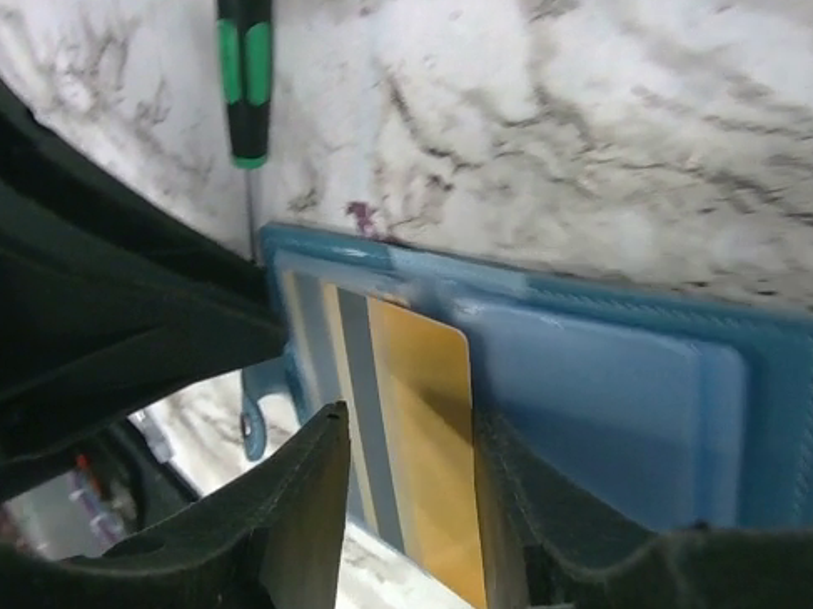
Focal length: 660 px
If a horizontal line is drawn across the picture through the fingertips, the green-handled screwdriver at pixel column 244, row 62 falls above it.
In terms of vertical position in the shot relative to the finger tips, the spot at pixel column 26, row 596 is further down.
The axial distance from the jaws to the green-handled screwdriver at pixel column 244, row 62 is 8.0 cm.
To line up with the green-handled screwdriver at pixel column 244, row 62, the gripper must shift left.
